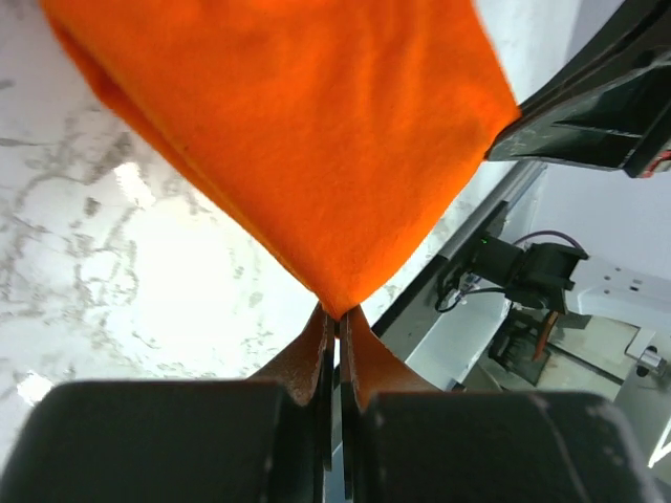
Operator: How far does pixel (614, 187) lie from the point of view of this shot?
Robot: 724 mm
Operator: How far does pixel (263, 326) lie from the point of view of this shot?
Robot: 296 mm
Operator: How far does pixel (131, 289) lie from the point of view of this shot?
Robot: 199 mm
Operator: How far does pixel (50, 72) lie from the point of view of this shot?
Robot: 140 mm
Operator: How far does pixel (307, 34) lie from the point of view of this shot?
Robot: 185 mm
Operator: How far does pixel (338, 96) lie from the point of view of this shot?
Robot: 183 mm
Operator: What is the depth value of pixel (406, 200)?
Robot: 175 mm
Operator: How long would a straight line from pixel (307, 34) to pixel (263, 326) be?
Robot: 192 mm
